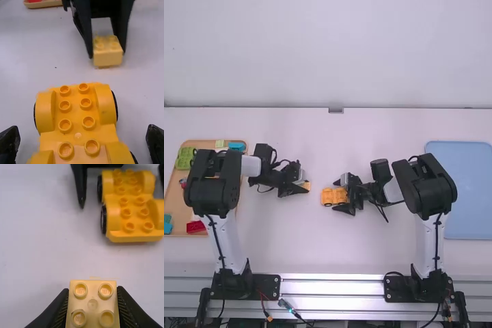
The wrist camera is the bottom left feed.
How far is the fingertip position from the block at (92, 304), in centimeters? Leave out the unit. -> 1.3
